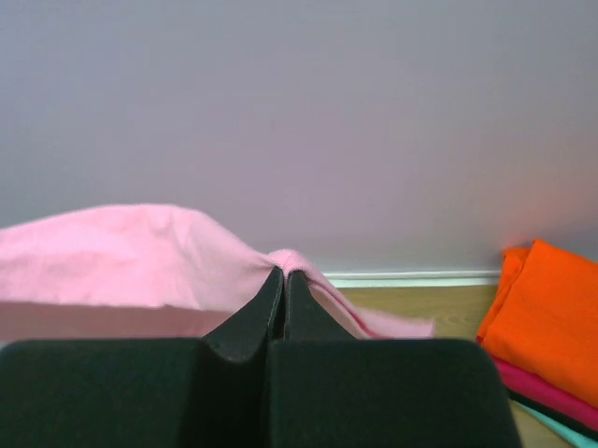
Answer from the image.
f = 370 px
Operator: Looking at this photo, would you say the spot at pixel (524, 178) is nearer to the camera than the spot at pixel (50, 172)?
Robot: yep
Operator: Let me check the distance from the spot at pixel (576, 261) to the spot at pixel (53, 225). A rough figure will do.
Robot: The direct distance between the spot at pixel (576, 261) and the spot at pixel (53, 225) works out to 589 millimetres.
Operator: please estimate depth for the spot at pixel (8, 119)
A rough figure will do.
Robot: The spot at pixel (8, 119) lies at roughly 492 millimetres from the camera.
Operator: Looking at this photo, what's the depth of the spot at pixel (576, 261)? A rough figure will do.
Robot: Along the camera's viewing axis, the spot at pixel (576, 261) is 491 millimetres out.
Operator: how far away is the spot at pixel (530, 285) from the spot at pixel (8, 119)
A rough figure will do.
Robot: The straight-line distance between the spot at pixel (8, 119) and the spot at pixel (530, 285) is 739 millimetres.
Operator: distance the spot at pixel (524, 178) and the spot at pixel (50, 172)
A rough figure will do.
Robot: The Euclidean distance from the spot at pixel (524, 178) to the spot at pixel (50, 172) measures 686 millimetres.
